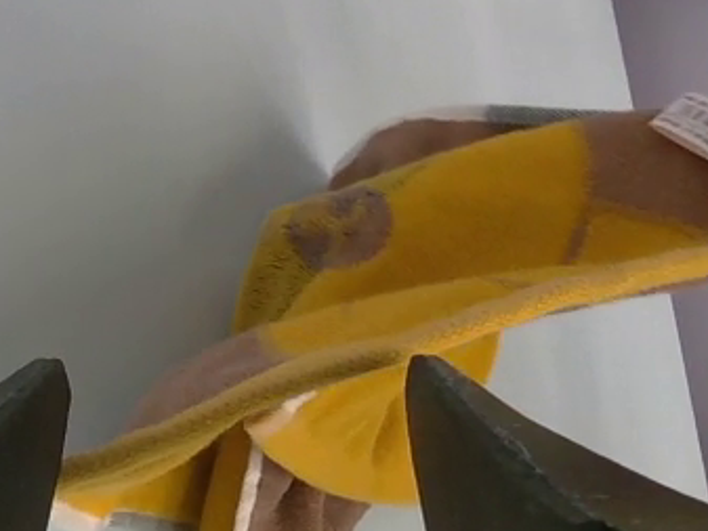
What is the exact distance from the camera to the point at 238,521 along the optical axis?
0.896 ft

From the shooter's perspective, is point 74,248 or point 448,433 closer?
point 448,433

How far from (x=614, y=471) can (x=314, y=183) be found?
278 millimetres

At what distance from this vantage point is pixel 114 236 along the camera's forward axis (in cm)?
27.2

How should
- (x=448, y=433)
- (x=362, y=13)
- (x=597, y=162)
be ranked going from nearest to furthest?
(x=448, y=433) → (x=597, y=162) → (x=362, y=13)

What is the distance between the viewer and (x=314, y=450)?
0.278 meters

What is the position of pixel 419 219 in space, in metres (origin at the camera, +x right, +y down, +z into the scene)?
(0.019, -0.014, 0.257)

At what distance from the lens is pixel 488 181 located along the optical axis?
0.833 feet

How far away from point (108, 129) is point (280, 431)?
119 millimetres

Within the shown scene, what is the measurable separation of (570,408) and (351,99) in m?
0.269

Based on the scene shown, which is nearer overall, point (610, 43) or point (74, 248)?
point (74, 248)

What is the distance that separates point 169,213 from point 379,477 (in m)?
0.128

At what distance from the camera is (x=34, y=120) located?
0.827ft

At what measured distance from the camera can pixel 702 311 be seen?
76.7 cm

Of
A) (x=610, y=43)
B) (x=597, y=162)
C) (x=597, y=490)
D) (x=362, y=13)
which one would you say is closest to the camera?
(x=597, y=490)

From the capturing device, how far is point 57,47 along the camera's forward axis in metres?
0.264

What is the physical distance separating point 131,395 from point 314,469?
6.8 centimetres

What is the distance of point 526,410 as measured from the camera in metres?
0.499

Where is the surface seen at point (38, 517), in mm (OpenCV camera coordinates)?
(-51, 40, 124)

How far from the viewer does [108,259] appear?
0.268 metres

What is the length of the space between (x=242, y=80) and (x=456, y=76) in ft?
0.617

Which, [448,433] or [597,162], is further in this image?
[597,162]

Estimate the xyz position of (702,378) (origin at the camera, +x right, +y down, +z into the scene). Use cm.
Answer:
(30.9, 10.2, 77.5)
